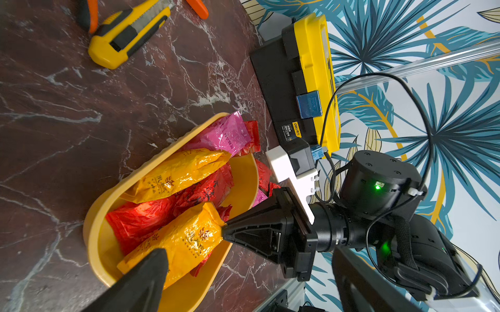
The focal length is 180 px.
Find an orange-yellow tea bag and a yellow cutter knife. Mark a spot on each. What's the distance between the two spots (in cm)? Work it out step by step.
Orange-yellow tea bag: at (190, 236), depth ~ 18.8 cm
Yellow cutter knife: at (131, 26), depth ~ 20.8 cm
Offset in the image plane ~ 23.9 cm
Depth offset = 20.8 - 18.8 = 2.0 cm
Total distance = sqrt(offset in the image plane**2 + depth offset**2) = sqrt(23.9**2 + 2.0**2) = 24.0 cm
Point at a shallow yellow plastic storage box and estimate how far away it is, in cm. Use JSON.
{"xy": [183, 296], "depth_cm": 21.0}
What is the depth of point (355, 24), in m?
0.543
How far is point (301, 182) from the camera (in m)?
0.188
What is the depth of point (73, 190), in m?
0.173
